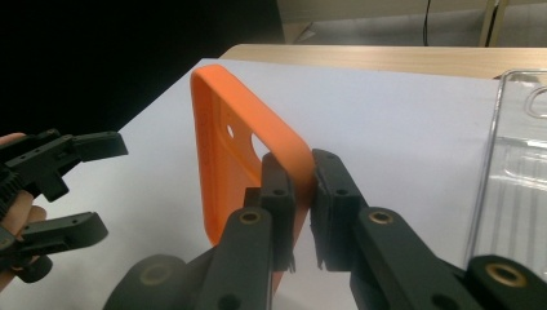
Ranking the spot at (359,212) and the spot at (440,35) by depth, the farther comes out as the spot at (440,35).
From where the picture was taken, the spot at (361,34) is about 70 inches away.
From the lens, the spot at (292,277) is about 9 inches away.
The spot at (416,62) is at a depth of 16 inches.
